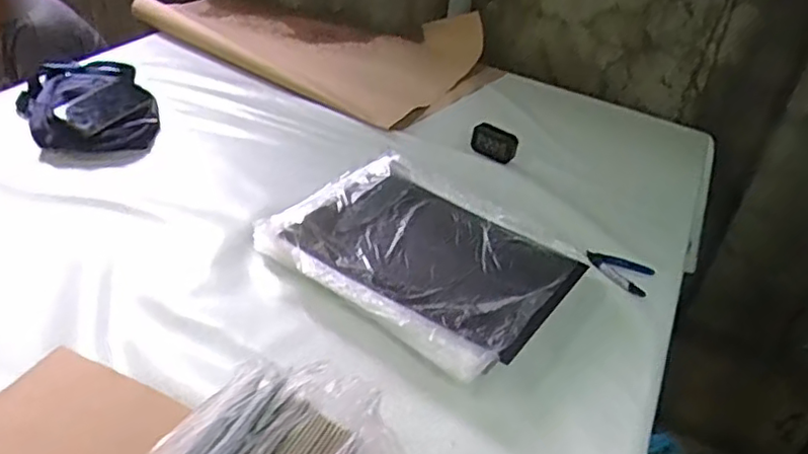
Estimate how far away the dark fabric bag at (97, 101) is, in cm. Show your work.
Opposite edges: (16, 111), (158, 105)
Actual size: about 26.7 cm
Size in pixels = sqrt((158 - 16)^2 + (111 - 105)^2) = 142 px
Focal length: about 650 px
Distance = focal length * actual size / size in pixels = 650 * 26.7 / 142 = 122.2 cm
